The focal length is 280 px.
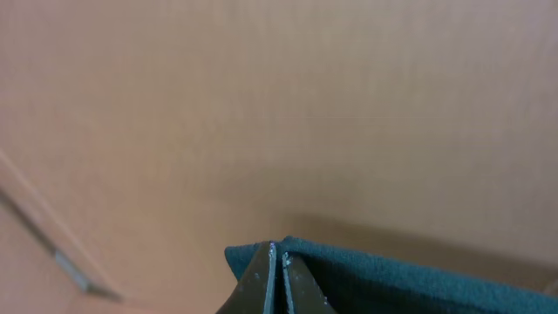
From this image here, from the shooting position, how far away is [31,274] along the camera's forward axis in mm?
511

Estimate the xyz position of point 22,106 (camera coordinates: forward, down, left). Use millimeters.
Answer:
(309, -56, 284)

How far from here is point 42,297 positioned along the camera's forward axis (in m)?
0.537

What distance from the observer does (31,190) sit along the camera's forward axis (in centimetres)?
41.6

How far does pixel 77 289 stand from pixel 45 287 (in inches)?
3.14

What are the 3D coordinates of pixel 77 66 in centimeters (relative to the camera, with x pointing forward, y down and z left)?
(25.9, -8.4, 18.8)

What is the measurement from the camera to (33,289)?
0.518 metres

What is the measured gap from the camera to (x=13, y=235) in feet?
1.551

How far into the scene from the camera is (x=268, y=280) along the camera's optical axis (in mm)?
68

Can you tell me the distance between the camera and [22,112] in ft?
1.032

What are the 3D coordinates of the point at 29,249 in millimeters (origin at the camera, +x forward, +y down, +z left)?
(500, 164, 448)

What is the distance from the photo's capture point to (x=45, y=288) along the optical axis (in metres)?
0.541

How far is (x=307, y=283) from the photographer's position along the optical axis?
0.218 feet
